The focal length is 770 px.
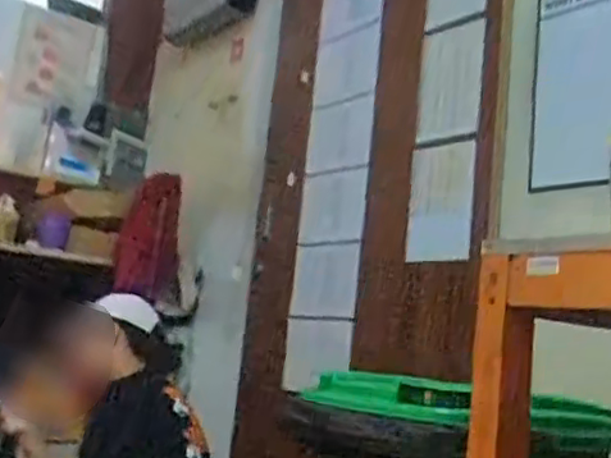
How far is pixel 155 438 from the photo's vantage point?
1.96m

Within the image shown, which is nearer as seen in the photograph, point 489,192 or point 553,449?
point 553,449

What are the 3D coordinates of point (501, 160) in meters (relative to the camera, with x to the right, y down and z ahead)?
(0.440, -0.154, 1.705)

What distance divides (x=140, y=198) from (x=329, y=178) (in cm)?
110.4

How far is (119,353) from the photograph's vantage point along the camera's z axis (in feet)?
6.89

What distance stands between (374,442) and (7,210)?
188.5 centimetres

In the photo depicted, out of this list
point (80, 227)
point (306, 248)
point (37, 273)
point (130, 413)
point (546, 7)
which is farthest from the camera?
point (80, 227)

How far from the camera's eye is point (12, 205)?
8.611ft

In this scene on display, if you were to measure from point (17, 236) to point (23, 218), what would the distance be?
8.8 centimetres

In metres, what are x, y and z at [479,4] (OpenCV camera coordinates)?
(0.406, -0.525, 1.777)

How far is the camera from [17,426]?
2.17m

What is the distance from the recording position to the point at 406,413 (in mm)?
1034

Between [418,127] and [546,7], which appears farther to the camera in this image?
[418,127]

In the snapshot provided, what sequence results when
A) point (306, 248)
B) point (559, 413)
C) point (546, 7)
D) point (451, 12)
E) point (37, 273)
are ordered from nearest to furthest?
1. point (559, 413)
2. point (546, 7)
3. point (451, 12)
4. point (306, 248)
5. point (37, 273)

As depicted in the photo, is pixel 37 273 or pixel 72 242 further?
pixel 72 242

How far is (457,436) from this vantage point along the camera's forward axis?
3.391 feet

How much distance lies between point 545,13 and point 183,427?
128.1 cm

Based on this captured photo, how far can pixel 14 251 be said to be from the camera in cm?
246.0

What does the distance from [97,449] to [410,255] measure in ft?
2.93

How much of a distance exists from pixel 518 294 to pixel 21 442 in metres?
1.84

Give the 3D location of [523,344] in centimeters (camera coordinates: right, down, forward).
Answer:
(23.3, 12.4, 81.1)

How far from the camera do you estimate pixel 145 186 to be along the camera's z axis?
285.8 centimetres

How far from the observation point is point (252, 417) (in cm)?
178.9
